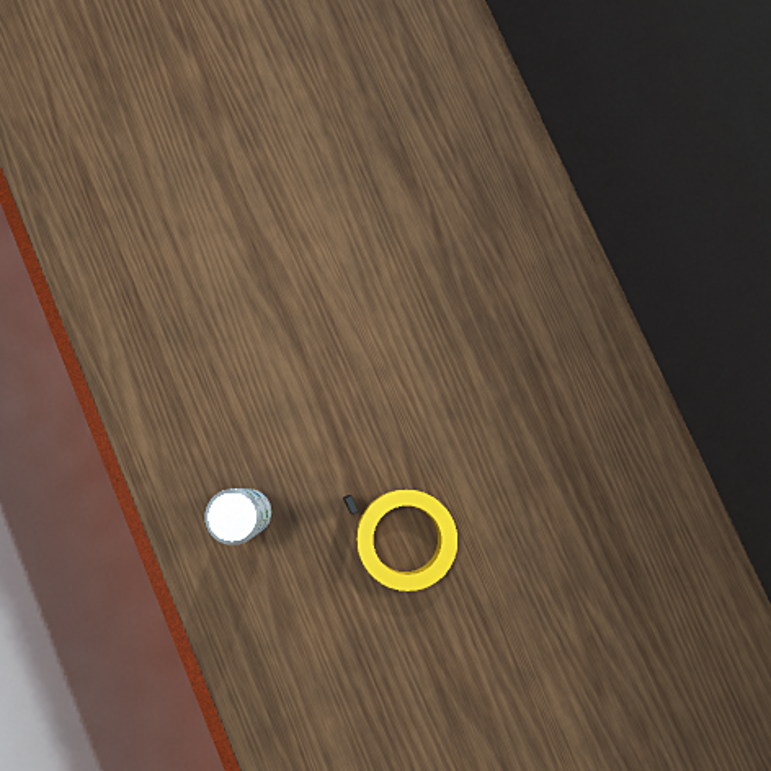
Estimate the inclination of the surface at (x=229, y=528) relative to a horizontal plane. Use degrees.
0°
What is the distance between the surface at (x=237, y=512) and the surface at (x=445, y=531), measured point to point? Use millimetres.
243 millimeters
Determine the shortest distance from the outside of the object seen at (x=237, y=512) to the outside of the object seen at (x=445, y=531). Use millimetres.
99 millimeters
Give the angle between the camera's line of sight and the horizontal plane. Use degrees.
79°
